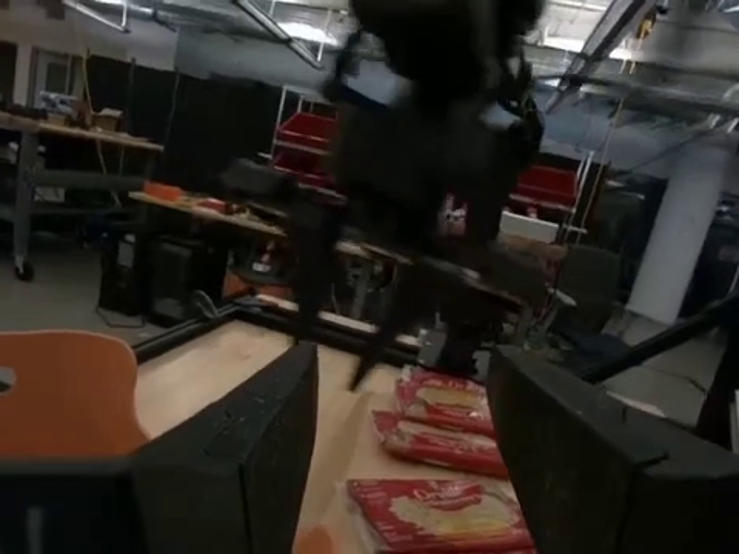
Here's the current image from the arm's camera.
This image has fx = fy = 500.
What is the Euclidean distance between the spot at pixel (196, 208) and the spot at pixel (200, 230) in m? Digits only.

0.20

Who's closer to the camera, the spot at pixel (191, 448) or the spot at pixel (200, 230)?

spot at pixel (191, 448)

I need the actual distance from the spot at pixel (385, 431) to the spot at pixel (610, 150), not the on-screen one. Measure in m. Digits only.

4.94

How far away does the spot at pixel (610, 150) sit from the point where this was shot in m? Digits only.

4.73

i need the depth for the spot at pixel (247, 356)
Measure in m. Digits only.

0.69

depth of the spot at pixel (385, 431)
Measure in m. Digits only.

0.56

